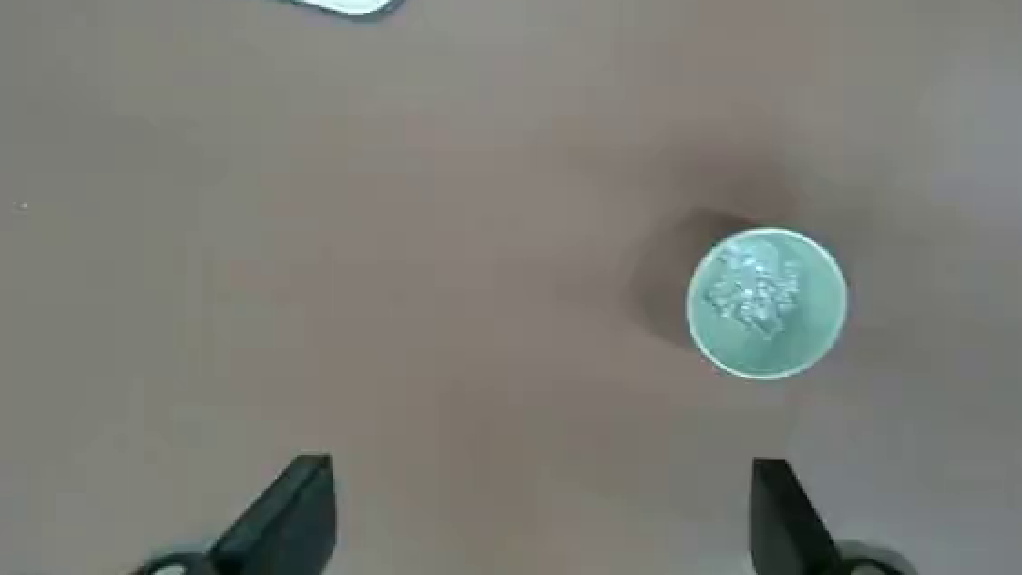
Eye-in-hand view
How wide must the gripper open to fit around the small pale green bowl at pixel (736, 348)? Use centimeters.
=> about 12.0 cm
